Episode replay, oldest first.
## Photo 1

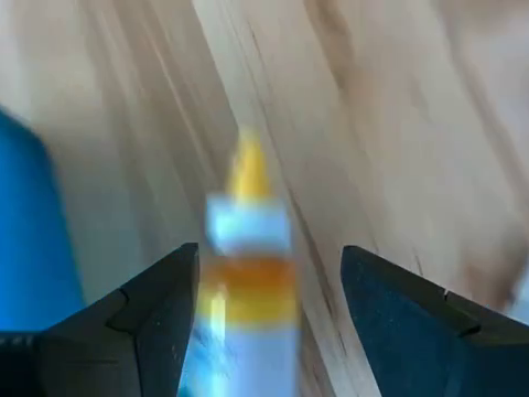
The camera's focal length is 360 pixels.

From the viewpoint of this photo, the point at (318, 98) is 15.0 centimetres away.
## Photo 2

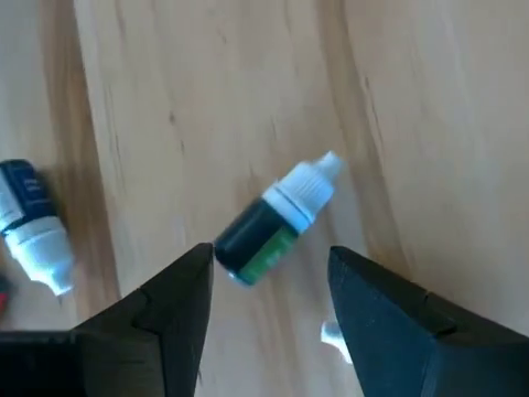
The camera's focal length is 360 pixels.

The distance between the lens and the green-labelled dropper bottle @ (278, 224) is 10.8 centimetres.
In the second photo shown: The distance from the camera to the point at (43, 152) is 13.1 centimetres.
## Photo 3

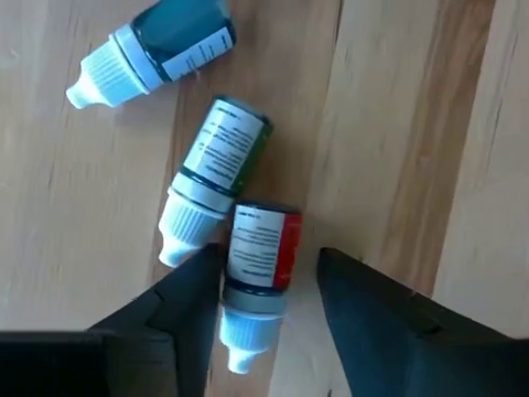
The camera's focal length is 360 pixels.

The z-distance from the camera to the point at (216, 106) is 9.0 centimetres.
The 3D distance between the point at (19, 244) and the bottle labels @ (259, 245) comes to 7.6 centimetres.
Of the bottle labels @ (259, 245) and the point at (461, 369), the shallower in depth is the point at (461, 369).
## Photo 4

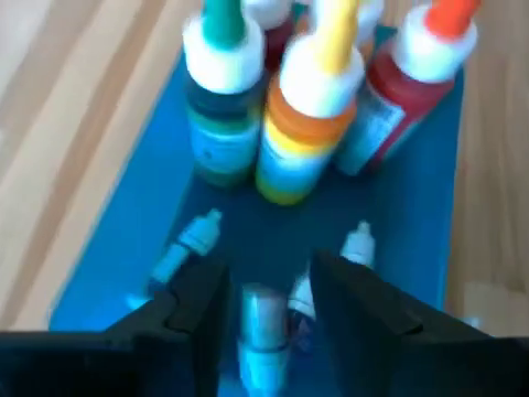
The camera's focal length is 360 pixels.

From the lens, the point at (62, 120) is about 21.1 centimetres away.
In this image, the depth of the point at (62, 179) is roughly 19.8 centimetres.
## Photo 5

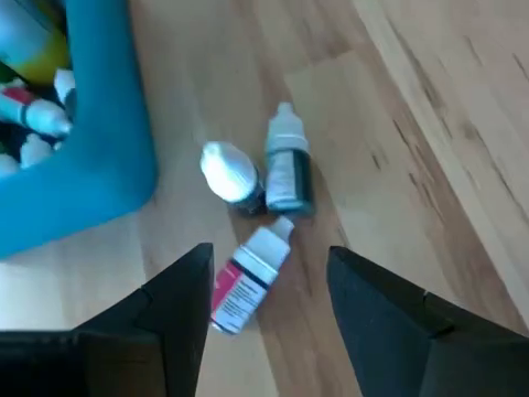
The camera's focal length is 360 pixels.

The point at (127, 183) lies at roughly 15.0 centimetres from the camera.
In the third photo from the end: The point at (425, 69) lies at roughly 10.7 centimetres from the camera.
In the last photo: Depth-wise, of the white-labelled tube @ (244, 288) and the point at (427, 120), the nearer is the white-labelled tube @ (244, 288).
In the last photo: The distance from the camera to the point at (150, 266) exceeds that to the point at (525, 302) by 3.3 centimetres.
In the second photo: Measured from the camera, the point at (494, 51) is 12.3 centimetres away.
